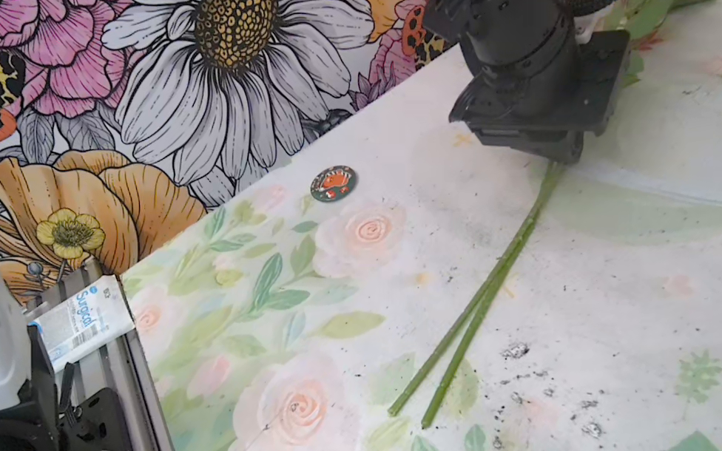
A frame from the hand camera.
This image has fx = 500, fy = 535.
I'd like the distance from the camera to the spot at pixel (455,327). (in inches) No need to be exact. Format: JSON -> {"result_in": 14}
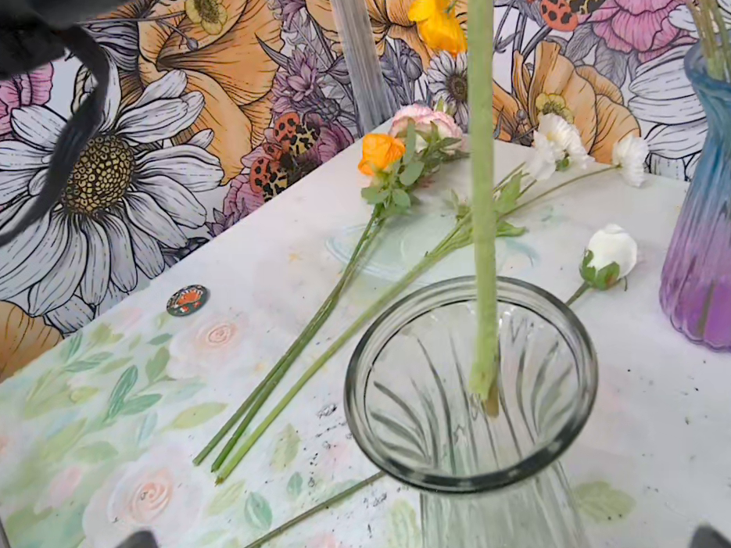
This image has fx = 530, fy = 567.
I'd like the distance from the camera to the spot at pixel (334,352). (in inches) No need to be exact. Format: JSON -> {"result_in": 21}
